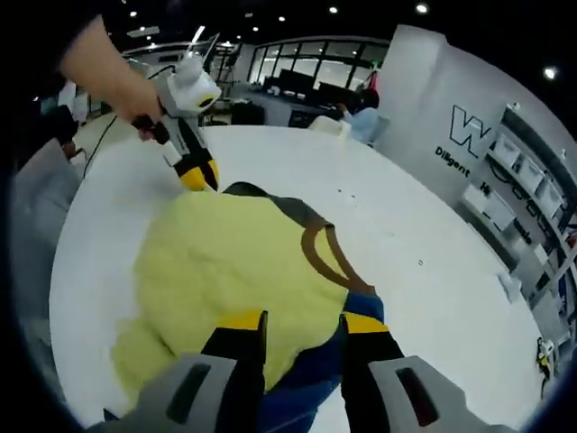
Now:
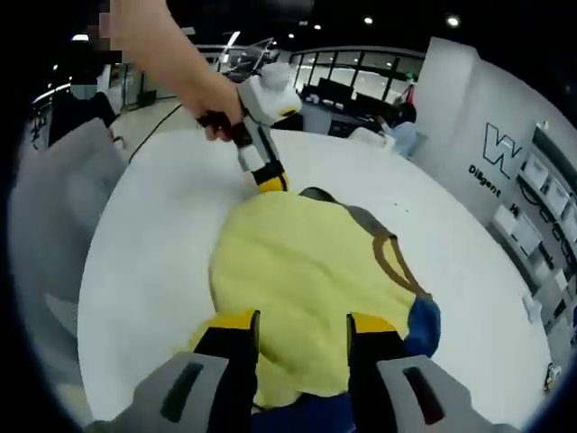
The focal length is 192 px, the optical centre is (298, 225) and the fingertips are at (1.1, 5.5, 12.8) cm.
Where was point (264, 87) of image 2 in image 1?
[178, 83]
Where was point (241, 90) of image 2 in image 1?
[158, 89]
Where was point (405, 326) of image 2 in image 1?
[335, 325]
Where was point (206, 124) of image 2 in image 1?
[139, 127]
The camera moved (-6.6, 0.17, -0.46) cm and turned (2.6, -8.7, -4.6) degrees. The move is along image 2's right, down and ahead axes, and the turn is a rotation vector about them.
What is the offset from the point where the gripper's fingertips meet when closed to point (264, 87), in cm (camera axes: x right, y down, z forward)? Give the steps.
Match in image 1: (178, 83)
Lens distortion: too large to triangulate
Depth by eye ≈ 18.7 cm
Right of the camera ≈ -4.2 cm
Down from the camera ≈ -16.8 cm
From the fingertips = (right, down, depth) − fingertips = (-4.2, -16.8, 18.7) − (1.1, 5.5, 12.8) = (-5.3, -22.3, 5.9) cm
Between the fingers? no
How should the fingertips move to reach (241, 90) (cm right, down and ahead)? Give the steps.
Match in image 1: (158, 89)
Lens distortion: too large to triangulate
Depth by eye ≈ 18.8 cm
Right of the camera ≈ -7.2 cm
Down from the camera ≈ -16.9 cm
From the fingertips = (right, down, depth) − fingertips = (-7.2, -16.9, 18.8) − (1.1, 5.5, 12.8) = (-8.3, -22.4, 6.0) cm
Between the fingers? no
